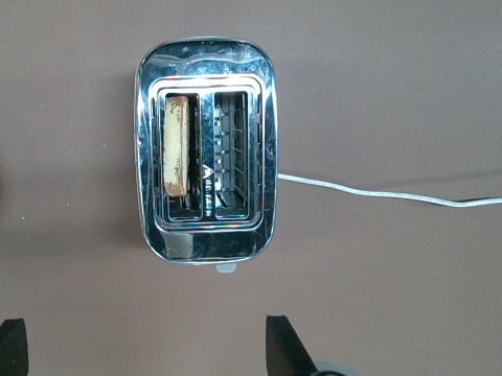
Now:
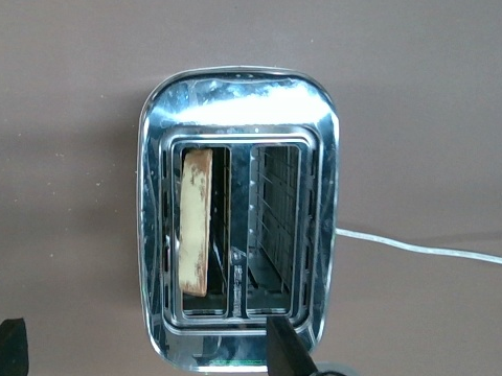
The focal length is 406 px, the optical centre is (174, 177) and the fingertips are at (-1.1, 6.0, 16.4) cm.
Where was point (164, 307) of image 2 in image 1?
[156, 214]
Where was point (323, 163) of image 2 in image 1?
[265, 103]
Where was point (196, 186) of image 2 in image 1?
[174, 114]
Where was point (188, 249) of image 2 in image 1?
[169, 157]
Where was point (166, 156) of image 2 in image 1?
[154, 101]
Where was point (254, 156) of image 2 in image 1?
[217, 99]
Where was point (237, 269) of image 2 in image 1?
[207, 182]
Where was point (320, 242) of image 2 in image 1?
[266, 161]
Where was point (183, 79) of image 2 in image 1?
[165, 46]
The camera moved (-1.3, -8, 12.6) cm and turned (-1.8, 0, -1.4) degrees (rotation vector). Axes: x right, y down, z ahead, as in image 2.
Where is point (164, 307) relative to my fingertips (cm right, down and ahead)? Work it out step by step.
In image 1: (156, 214)
Lens distortion: small
With the camera's turn undone = (156, 214) rotated by (1.8, 0, 1.4) degrees = (155, 201)
Parallax in y = 201 - 307 = -106 px
Pixels from centre = 201 - 177 = 24 px
Depth = (focal length × move down - pixels from centre × move ahead) / parallax = (406 × (-8) - 24 × 12.6) / (-106) = (-3248 - 302.4) / (-106) = -3550.4 / (-106) = 33.5 cm
Right of the camera = (x - centre x) × depth / focal length = (164 - 174) × 33.5 / 406 = -0.8 cm
Down from the camera = (y - centre y) × depth / focal length = (307 - 177) × 33.5 / 406 = 10.7 cm
From the fingertips = (right, down, depth) - fingertips = (-0.8, 10.7, 33.5) - (-1.1, 6.0, 16.4) = (0.3, 4.7, 17.1) cm
Would closing now pinch that exact spot? no
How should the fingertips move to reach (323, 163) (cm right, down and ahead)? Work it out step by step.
In image 1: (265, 103)
Lens distortion: small
With the camera's turn undone = (265, 103) rotated by (1.8, 0, 1.4) degrees = (268, 92)
Parallax in y = 92 - 163 = -71 px
Pixels from centre = 92 - 177 = -85 px
Depth = (focal length × move down - pixels from centre × move ahead) / parallax = (406 × (-8) - (-85) × 12.6) / (-71) = (-3248 - (-1071)) / (-71) = -2177 / (-71) = 30.7 cm
Right of the camera = (x - centre x) × depth / focal length = (323 - 174) × 30.7 / 406 = 11.3 cm
Down from the camera = (y - centre y) × depth / focal length = (163 - 177) × 30.7 / 406 = -1.1 cm
From the fingertips = (right, down, depth) - fingertips = (11.3, -1.1, 30.7) - (-1.1, 6.0, 16.4) = (12.4, -7.1, 14.3) cm
Would closing now pinch that exact spot? no
